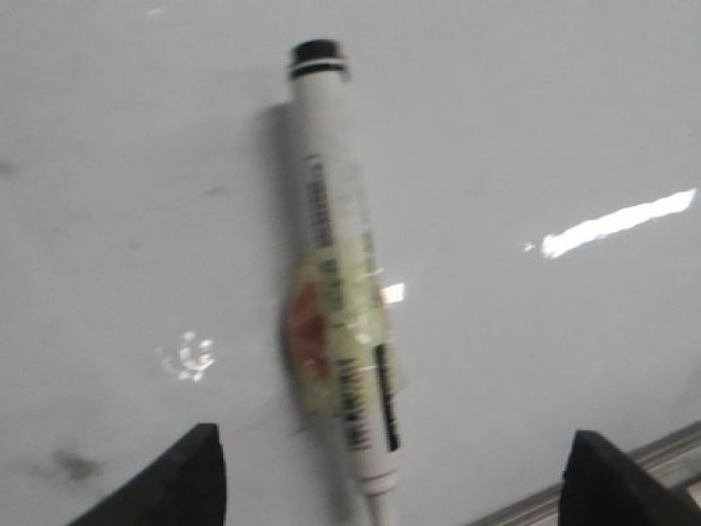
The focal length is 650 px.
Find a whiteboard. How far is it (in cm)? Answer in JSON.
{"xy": [519, 121], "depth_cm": 21.6}
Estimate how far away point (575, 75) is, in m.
0.224
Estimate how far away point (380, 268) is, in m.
0.199
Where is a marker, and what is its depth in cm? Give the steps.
Location: (328, 173)
Edge pixels: (320, 308), (380, 299)
Size in the image = √((380 - 320)² + (308 - 299)²) = 61 px
True size ≈ 1.7 cm
Distance from the camera = focal length × true size / size in the image = 650 × 1.7 / 61 = 18.1 cm
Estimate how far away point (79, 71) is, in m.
0.167
